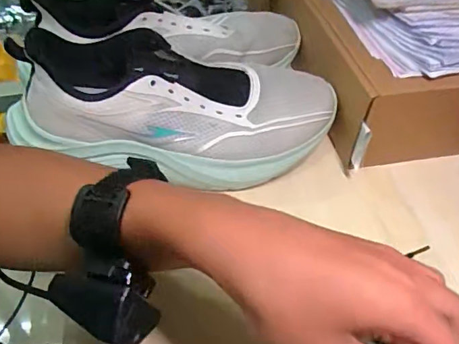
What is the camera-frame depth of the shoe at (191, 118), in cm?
40.6
